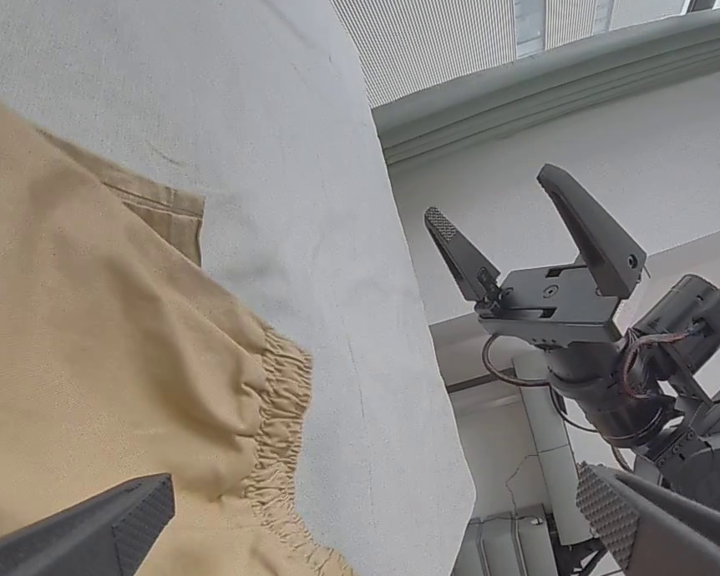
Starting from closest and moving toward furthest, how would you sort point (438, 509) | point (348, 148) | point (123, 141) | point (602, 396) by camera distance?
point (123, 141), point (602, 396), point (438, 509), point (348, 148)

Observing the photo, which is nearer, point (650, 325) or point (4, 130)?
point (4, 130)

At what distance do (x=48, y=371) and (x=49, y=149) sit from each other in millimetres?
81

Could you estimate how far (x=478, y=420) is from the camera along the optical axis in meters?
2.445

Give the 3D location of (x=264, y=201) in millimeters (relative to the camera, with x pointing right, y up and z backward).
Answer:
(-83, 74, -364)

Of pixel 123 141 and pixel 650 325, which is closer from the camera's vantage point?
pixel 123 141

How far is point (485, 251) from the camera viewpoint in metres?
1.901

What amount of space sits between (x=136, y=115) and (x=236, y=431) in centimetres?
18.5

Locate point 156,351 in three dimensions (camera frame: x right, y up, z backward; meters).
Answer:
(-0.082, -0.026, -0.165)

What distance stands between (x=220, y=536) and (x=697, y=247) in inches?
90.63

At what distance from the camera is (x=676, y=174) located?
5.435ft

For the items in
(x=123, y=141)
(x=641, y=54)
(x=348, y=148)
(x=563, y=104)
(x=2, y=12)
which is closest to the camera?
(x=2, y=12)

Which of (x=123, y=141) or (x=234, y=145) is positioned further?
(x=234, y=145)

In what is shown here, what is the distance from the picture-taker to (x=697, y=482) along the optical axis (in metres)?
0.225

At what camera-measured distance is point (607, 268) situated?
0.626 feet

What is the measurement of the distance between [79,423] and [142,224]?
3.59 inches

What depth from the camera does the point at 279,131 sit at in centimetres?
44.4

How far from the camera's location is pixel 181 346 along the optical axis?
17.4cm

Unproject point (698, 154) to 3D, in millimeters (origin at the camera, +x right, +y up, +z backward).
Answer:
(1573, 599, -1630)

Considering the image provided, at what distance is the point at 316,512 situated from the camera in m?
0.293

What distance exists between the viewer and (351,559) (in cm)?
31.8

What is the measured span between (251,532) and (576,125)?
2.157 metres

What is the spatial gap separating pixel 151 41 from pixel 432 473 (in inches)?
25.69
